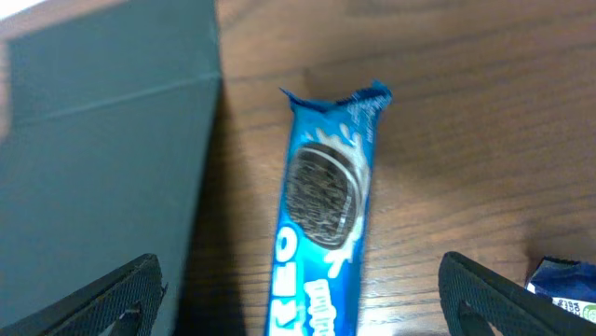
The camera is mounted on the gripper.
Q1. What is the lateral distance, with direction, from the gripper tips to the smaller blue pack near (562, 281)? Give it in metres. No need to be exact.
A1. Around 0.11 m to the right.

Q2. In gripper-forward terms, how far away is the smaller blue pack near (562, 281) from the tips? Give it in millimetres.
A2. Approximately 24 mm.

